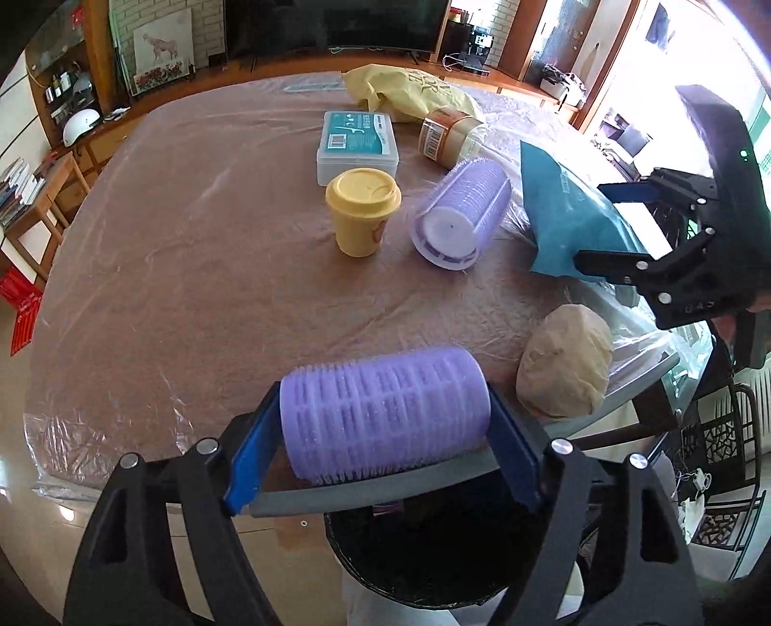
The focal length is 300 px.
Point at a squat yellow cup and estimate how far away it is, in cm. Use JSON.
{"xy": [362, 212], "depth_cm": 12.6}
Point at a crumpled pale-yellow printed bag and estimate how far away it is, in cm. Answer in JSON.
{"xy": [410, 92], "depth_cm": 20.2}
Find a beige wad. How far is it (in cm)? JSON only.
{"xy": [564, 366], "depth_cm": 10.1}
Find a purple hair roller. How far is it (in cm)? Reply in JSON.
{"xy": [386, 414], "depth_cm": 8.8}
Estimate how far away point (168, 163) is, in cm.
18.6
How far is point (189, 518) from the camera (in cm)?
4.5
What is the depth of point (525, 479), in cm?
6.6
